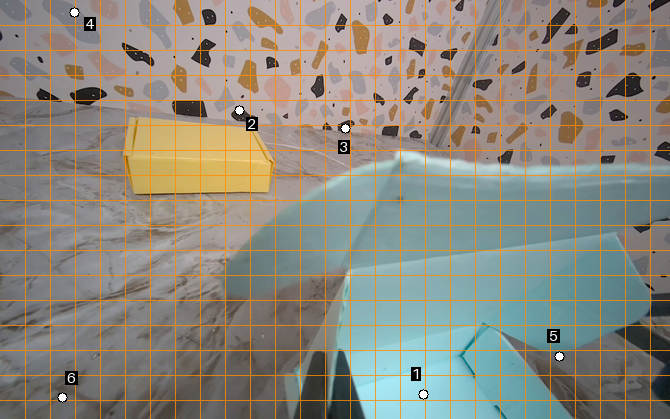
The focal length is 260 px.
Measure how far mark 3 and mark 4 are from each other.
507 mm
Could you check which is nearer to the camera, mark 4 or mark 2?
mark 4
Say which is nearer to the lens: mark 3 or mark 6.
mark 6
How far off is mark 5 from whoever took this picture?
260 mm
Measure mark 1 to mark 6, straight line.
225 mm
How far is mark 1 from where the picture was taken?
186 mm
